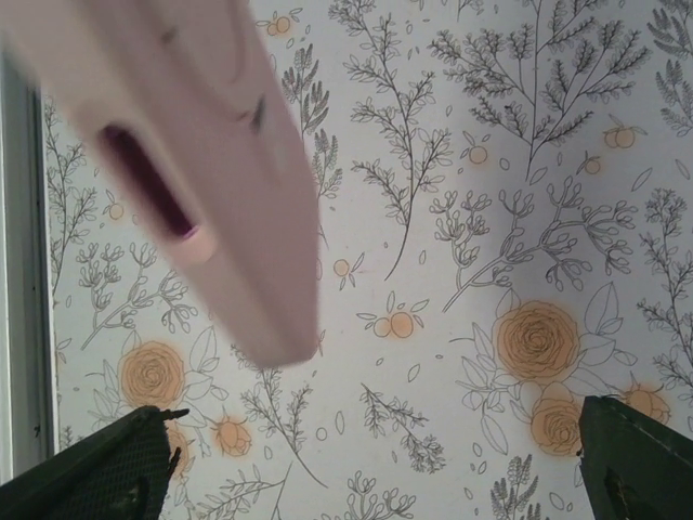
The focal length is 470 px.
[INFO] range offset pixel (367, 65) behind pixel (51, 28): 7.7 inches.
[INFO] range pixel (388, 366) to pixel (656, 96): 7.3 inches.
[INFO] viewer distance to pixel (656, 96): 8.5 inches.
